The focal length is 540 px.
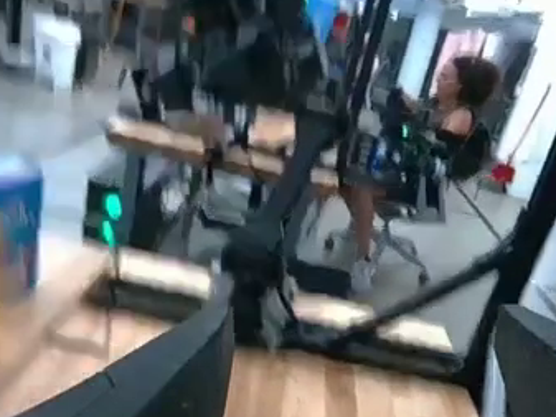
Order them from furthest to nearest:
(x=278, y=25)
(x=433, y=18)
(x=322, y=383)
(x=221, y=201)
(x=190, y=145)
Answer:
(x=433, y=18), (x=221, y=201), (x=190, y=145), (x=322, y=383), (x=278, y=25)

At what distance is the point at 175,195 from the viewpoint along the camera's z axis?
2.42 m

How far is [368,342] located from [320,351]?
86mm

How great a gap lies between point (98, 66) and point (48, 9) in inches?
24.34

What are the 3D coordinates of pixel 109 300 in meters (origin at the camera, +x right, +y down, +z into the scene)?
(-0.246, 0.137, 0.802)

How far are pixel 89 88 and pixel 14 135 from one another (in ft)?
5.74

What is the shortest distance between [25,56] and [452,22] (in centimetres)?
392.2

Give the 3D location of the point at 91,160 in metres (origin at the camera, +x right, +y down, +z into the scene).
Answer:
(-1.218, -0.309, 3.653)

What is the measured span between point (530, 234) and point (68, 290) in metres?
0.58

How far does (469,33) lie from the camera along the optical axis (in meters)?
4.88

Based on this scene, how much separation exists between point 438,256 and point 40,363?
10.812ft

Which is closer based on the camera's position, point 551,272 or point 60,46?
point 551,272

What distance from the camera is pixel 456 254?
3755 mm

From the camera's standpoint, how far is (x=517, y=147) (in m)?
5.14

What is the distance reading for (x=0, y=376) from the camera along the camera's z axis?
425 mm

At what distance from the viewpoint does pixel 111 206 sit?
2109mm

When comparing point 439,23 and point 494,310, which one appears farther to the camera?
point 439,23

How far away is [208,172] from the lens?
5.885 feet

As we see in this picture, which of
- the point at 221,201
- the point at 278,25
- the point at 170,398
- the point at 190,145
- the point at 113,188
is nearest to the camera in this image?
the point at 170,398

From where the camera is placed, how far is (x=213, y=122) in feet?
6.77

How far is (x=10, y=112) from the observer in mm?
4243

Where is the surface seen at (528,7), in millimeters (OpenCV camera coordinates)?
(2268, -1818, 4731)

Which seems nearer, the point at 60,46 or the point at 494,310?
the point at 494,310
